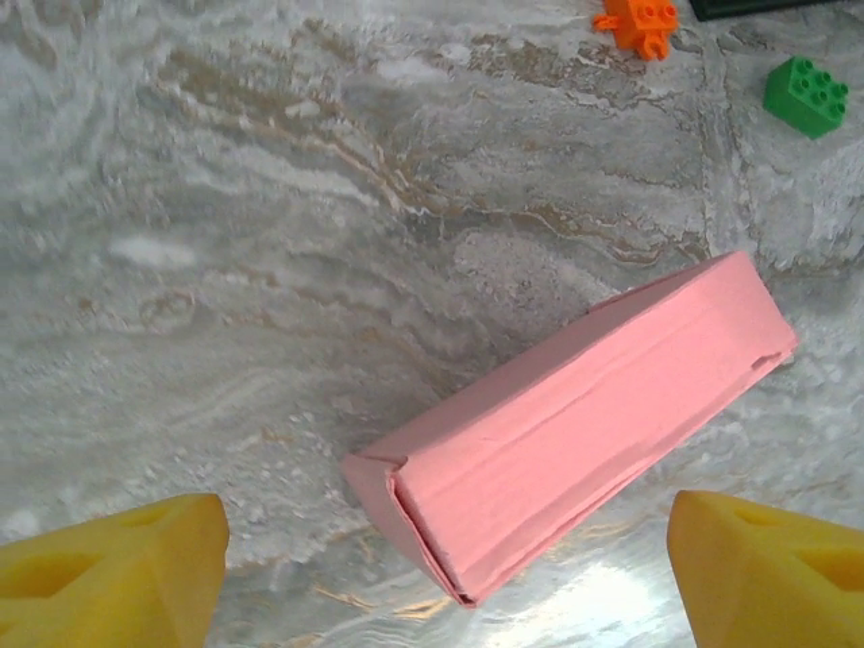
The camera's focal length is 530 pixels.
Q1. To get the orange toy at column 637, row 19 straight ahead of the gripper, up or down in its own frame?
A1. It's up.

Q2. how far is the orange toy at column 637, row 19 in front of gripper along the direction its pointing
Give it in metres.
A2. 0.291m forward.

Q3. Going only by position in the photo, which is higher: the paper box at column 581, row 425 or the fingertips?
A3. The paper box at column 581, row 425 is higher in the photo.

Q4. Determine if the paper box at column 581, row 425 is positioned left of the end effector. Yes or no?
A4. No

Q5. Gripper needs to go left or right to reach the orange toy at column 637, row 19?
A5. Right, judging by the image.

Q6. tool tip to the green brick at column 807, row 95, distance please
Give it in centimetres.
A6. The green brick at column 807, row 95 is 39.7cm away.

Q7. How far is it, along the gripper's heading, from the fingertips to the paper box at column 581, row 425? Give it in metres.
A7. Estimated 0.061m.

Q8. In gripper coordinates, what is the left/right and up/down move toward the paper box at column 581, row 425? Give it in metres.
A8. Shift 0.040m right and 0.023m down.

